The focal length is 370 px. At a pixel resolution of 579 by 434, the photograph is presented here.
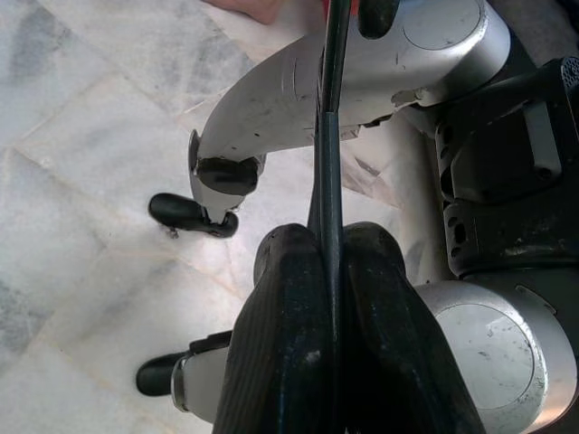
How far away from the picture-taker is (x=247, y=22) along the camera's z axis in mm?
1001

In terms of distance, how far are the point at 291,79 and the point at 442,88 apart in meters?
0.116

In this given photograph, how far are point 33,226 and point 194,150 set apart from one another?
15.14 inches

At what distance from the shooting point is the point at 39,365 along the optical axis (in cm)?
60.0

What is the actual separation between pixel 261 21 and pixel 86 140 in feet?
1.911

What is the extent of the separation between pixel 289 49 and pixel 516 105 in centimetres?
18.2

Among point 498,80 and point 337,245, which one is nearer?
point 337,245

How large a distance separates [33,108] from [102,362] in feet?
1.633

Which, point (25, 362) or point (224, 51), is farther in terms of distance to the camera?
point (224, 51)

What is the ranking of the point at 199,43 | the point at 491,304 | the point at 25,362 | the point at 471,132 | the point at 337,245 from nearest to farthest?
the point at 337,245
the point at 491,304
the point at 471,132
the point at 25,362
the point at 199,43

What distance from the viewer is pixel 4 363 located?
0.582 m

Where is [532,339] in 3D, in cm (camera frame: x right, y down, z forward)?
(12.0, 6.2, 18.3)

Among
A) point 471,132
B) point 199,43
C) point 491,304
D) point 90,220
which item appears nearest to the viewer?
point 491,304

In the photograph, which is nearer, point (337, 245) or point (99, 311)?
point (337, 245)

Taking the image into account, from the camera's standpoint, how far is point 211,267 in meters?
0.754

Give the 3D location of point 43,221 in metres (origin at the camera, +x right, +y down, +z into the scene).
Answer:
(-0.452, 0.008, 0.656)

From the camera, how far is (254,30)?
1006 millimetres

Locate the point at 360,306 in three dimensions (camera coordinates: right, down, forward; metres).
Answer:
(0.011, 0.015, 0.063)

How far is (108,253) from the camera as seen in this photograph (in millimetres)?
684

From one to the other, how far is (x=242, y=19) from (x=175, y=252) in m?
0.673

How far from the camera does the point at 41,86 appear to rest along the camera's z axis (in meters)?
0.720

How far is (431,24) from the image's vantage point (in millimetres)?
248

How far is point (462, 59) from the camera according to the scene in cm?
24.3
